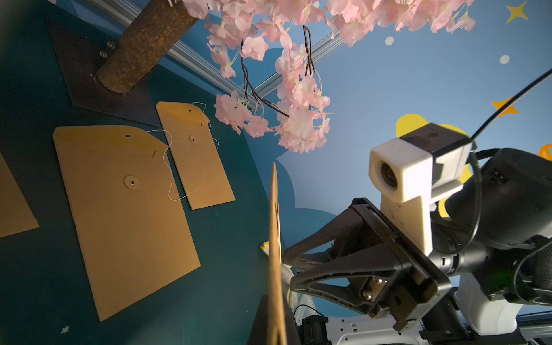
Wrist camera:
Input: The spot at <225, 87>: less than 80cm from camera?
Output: yes
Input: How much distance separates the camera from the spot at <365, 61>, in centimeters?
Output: roughly 65.8cm
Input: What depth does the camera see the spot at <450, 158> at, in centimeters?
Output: roughly 12.3cm
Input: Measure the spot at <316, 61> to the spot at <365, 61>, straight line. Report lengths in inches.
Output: roughly 6.6in
